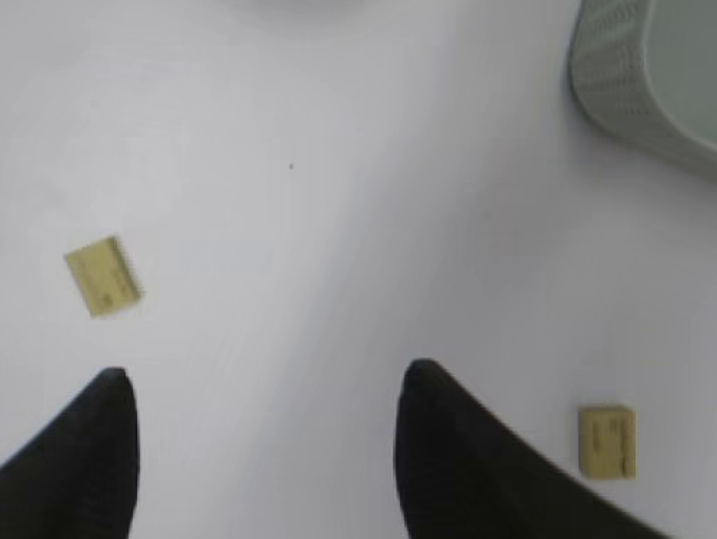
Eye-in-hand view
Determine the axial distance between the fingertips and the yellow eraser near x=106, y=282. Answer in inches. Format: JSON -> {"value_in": 7.2}
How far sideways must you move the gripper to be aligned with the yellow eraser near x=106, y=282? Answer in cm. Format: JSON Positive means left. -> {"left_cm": 6.9}
